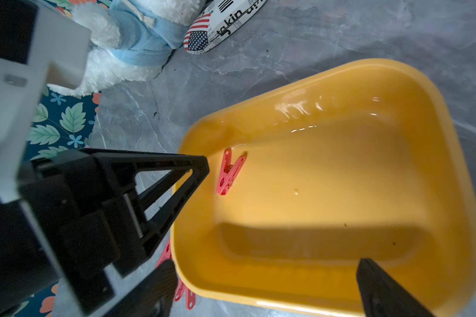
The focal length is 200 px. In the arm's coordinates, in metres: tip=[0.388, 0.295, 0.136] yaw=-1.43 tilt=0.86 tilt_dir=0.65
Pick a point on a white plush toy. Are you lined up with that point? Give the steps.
White plush toy: at (138, 30)
Spot straight below the gripper: (320, 242)
Offset right in the picture ≈ -0.236 m
Offset up in the picture ≈ 0.275 m
Picture right, in the arm's axes = (cos(yaw), sin(yaw)) = (cos(-1.43), sin(-1.43)) = (0.140, -0.990)
Picture up, in the arm's axes = (-sin(yaw), cos(yaw)) = (0.990, 0.140)
Move = offset right · picture right + offset up · picture up = -0.236 · (0.140, -0.990) + 0.275 · (0.990, 0.140) = (0.239, 0.272) m
Target = tip + move = (0.388, 0.295) + (0.239, 0.272) = (0.627, 0.567) m
Distance to move = √(0.239² + 0.272²) = 0.362 m
Lined up (within 0.02 m)? 0.362 ≥ 0.02, so no
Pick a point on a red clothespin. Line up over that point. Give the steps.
Red clothespin: at (228, 170)
Spot straight below the gripper: (320, 242)
Offset right in the picture ≈ -0.107 m
Offset up in the picture ≈ 0.074 m
Picture right, in the arm's axes = (cos(yaw), sin(yaw)) = (cos(-1.43), sin(-1.43)) = (0.140, -0.990)
Picture up, in the arm's axes = (-sin(yaw), cos(yaw)) = (0.990, 0.140)
Move = offset right · picture right + offset up · picture up = -0.107 · (0.140, -0.990) + 0.074 · (0.990, 0.140) = (0.058, 0.116) m
Target = tip + move = (0.388, 0.295) + (0.058, 0.116) = (0.446, 0.411) m
Distance to move = √(0.058² + 0.116²) = 0.130 m
Lined up before the move (within 0.02 m)? 0.130 ≥ 0.02, so no
